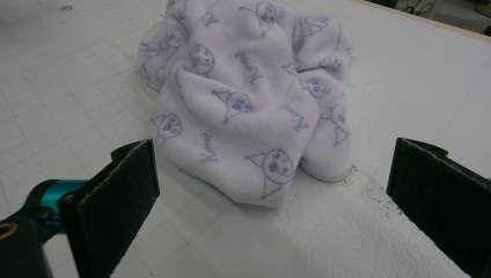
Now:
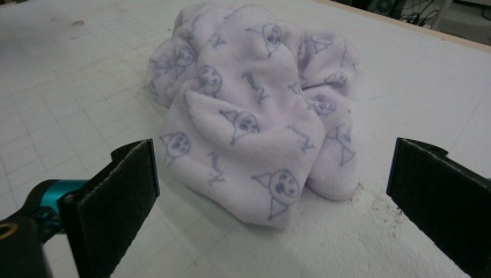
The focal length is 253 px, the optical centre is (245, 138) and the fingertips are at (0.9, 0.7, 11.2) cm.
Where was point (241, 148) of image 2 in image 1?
[234, 128]
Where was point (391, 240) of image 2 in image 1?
[385, 220]
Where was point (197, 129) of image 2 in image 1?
[189, 109]
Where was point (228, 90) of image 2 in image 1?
[221, 70]
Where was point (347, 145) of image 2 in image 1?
[342, 125]
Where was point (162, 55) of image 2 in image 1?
[154, 37]
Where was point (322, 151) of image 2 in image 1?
[316, 131]
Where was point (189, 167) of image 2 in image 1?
[181, 148]
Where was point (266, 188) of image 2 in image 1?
[260, 167]
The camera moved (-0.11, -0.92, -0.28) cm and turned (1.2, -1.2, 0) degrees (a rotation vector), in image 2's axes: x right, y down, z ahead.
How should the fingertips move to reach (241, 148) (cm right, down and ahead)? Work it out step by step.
Match in image 1: (234, 128)
Lens distortion: small
With the camera's turn undone = (234, 128) rotated by (-1.2, 1.2, 0) degrees = (239, 133)
Parallax in y = 133 − 148 = -15 px
Pixels from centre = 133 − 138 = -5 px
Depth = (focal length × move down − pixels from centre × move ahead) / parallax = (253 × (-0.92) − (-5) × (-0.28)) / (-15) = (-232.76 − 1.4) / (-15) = -234.16 / (-15) = 15.6 cm
Right of the camera = (x − centre x) × depth / focal length = (241 − 245) × 15.6 / 253 = -0.2 cm
Down from the camera = (y − centre y) × depth / focal length = (148 − 138) × 15.6 / 253 = 0.6 cm
From the fingertips = (right, down, depth) − fingertips = (-0.2, 0.6, 15.6) − (0.9, 0.7, 11.2) = (-1.1, -0.1, 4.4) cm
Between the fingers? no
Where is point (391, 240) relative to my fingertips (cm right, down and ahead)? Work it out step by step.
Match in image 1: (385, 220)
Lens distortion: small
With the camera's turn undone = (385, 220) rotated by (-1.2, 1.2, 0) degrees = (393, 227)
Parallax in y = 227 − 240 = -13 px
Pixels from centre = 227 − 138 = 89 px
Depth = (focal length × move down − pixels from centre × move ahead) / parallax = (253 × (-0.92) − 89 × (-0.28)) / (-13) = (-232.76 − (-24.92)) / (-13) = -207.84 / (-13) = 16.0 cm
Right of the camera ≈ 9.4 cm
Down from the camera ≈ 6.5 cm
From the fingertips = (right, down, depth) − fingertips = (9.4, 6.5, 16.0) − (0.9, 0.7, 11.2) = (8.5, 5.8, 4.8) cm
Between the fingers? no
